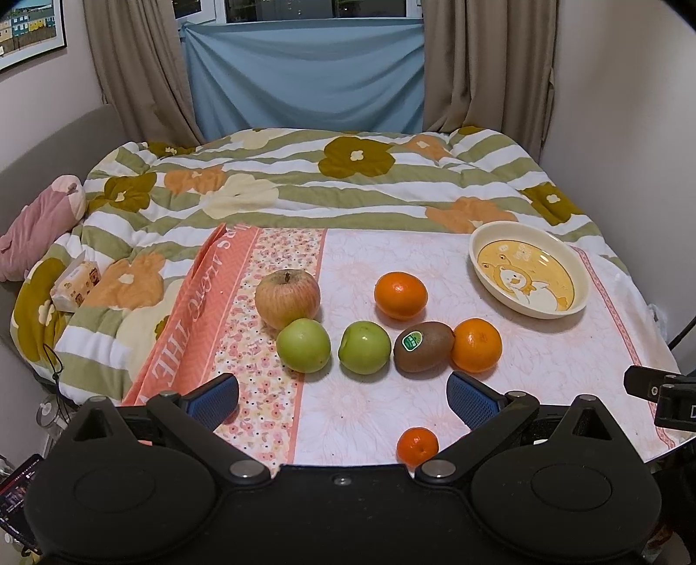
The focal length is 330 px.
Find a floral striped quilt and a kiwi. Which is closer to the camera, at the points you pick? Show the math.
Floral striped quilt: at (158, 199), depth ≈ 92.0 cm
Kiwi: at (426, 344), depth ≈ 30.9 cm
Comparison: 30.9 < 92.0
Closer to the camera: kiwi
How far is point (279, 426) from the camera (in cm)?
29.6
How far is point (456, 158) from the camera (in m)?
1.165
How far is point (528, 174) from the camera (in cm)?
99.2
